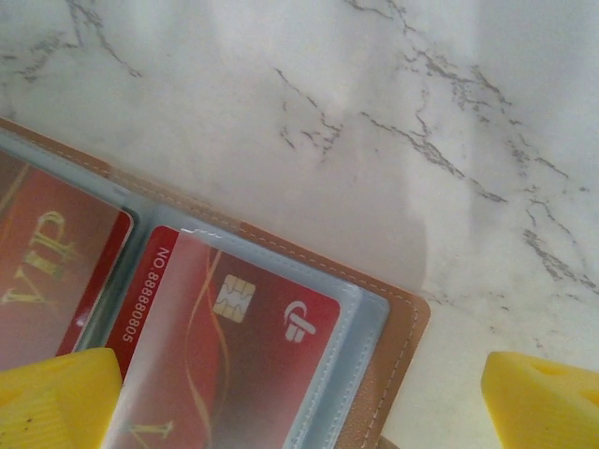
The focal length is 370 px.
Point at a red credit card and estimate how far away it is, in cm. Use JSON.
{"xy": [227, 350], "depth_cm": 9.6}
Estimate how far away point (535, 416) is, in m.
0.074
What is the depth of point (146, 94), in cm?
11.0
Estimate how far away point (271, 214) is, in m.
0.108
